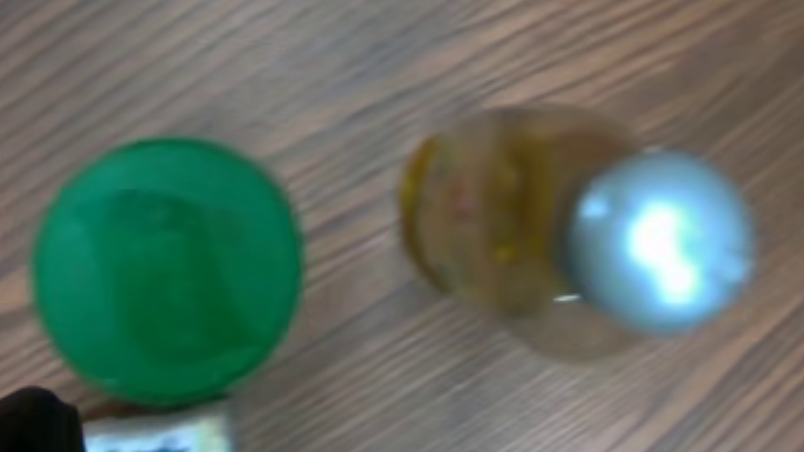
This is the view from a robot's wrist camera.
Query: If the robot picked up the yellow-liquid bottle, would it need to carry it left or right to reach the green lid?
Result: left
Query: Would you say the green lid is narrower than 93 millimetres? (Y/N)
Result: Y
